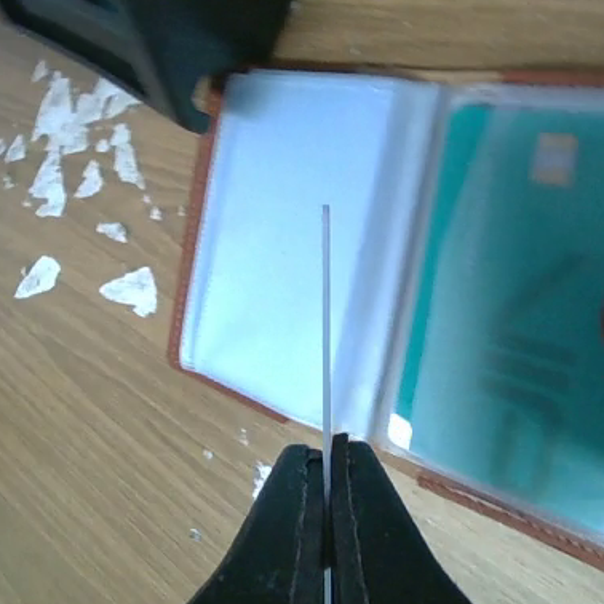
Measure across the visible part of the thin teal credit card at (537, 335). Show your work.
Actual size ≈ 9.1 cm
Endpoints: (502, 498), (591, 97)
Size in pixels = √((591 − 502)² + (498 − 97)²) = 411 px
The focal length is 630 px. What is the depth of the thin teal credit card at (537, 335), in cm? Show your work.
Depth = focal length × actual size ÷ size in pixels = 630 × 9.1 ÷ 411 = 13.9 cm
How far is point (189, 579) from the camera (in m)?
0.212
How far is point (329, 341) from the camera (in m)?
0.168
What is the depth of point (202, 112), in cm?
18.4
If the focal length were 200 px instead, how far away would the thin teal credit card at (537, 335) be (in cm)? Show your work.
Depth = focal length × actual size ÷ size in pixels = 200 × 9.1 ÷ 411 = 4.4 cm
